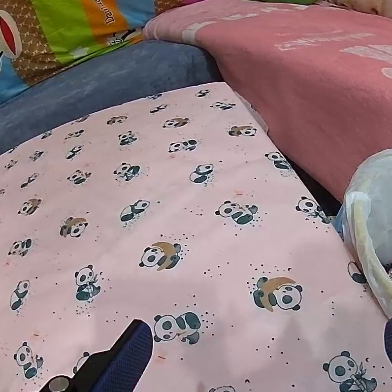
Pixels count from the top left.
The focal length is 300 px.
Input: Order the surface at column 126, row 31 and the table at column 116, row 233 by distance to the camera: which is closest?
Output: The table at column 116, row 233.
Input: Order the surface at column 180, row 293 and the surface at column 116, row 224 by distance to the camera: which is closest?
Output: The surface at column 180, row 293.
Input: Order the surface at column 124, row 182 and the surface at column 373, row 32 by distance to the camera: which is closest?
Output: The surface at column 124, row 182.
